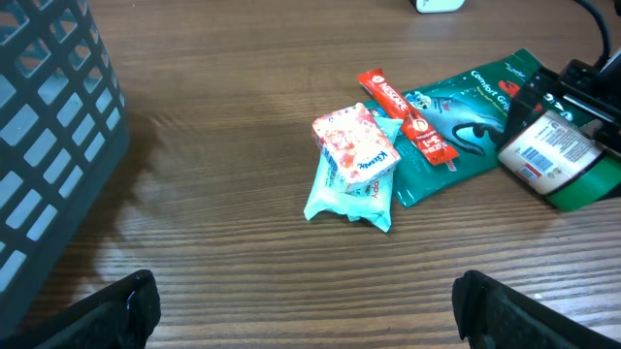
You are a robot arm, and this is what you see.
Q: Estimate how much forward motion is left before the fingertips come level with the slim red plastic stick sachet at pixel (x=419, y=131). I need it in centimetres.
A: Moving straight along its axis, the tool tip reaches the level of the slim red plastic stick sachet at pixel (x=419, y=131) after 25.4 centimetres.
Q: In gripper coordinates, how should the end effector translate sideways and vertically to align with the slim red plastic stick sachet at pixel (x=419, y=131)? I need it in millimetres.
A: The in-plane displacement from the gripper axis to the slim red plastic stick sachet at pixel (x=419, y=131) amounts to 116 millimetres to the right and 34 millimetres down.
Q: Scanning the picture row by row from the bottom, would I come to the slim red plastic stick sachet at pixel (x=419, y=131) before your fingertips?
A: No.
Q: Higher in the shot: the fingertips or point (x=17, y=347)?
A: In the shot, the fingertips appear higher than point (x=17, y=347).
